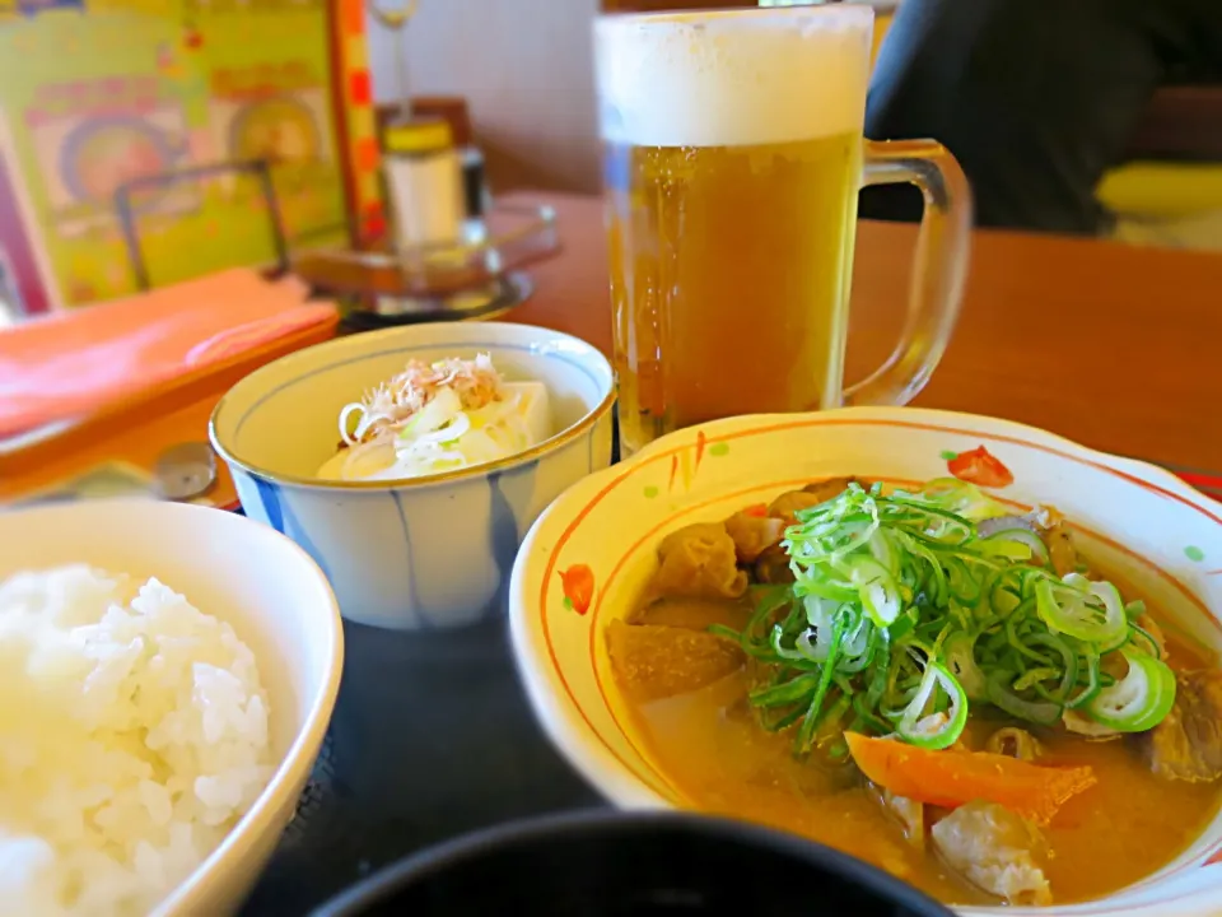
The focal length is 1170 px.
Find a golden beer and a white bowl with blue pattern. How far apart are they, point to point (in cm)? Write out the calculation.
Golden beer: at (730, 279), depth ≈ 33.0 cm
White bowl with blue pattern: at (409, 517), depth ≈ 26.4 cm
Gap across the image ≈ 10.2 cm
Depth gap = 33.0 - 26.4 = 6.6 cm
Straight-line distance = sqrt(gap across the image^2 + depth gap^2) = sqrt(10.2^2 + 6.6^2) = 12.1 cm
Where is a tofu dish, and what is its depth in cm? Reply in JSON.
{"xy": [439, 423], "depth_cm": 30.0}
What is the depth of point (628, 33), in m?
0.307
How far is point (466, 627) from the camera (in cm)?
29.1
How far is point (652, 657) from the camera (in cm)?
26.6
